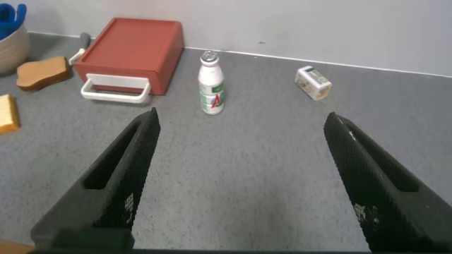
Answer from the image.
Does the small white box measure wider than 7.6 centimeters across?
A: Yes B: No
B
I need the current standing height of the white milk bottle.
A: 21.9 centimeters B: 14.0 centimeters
B
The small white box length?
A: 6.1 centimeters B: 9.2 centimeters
B
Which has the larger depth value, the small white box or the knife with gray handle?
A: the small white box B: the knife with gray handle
B
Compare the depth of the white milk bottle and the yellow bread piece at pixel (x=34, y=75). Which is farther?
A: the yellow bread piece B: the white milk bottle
A
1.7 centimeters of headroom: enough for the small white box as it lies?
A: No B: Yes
A
